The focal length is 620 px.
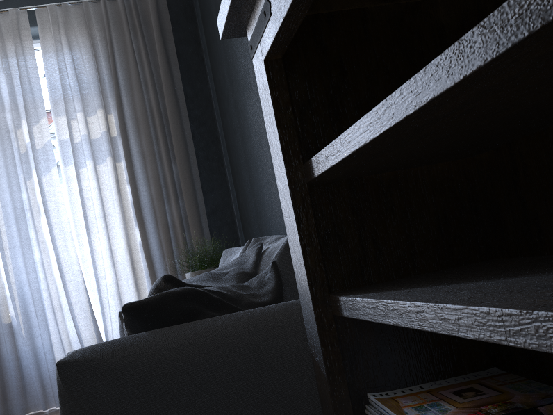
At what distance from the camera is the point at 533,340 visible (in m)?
0.50

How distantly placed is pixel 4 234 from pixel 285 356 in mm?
3480

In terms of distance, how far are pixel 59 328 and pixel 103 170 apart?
1.12 meters

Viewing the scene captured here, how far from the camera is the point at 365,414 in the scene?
3.60 feet

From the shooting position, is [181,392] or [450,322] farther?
[181,392]

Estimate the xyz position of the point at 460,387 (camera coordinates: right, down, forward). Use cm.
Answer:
(28, 27, 93)

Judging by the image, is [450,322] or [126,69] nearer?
[450,322]

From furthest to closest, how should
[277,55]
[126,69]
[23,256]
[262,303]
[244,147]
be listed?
[126,69] → [23,256] → [244,147] → [262,303] → [277,55]

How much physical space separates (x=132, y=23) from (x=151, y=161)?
3.38 ft

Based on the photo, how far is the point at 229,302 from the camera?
1464 mm

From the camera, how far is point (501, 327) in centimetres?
54

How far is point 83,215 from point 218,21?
132 inches

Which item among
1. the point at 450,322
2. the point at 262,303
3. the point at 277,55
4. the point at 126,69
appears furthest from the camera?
the point at 126,69

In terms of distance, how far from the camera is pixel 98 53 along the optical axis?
4.39 m

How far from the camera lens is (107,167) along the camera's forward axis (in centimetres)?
433

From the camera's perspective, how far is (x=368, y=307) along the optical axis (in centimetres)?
87

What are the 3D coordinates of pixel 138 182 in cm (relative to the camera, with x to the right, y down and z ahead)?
(-98, -18, 434)

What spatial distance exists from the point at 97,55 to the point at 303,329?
3.68 metres

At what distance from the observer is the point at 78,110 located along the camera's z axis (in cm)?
436

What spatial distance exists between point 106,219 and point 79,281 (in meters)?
0.46

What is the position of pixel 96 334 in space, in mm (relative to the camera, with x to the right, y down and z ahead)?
(-1233, 868, 4161)

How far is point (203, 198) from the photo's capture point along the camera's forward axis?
15.2 feet
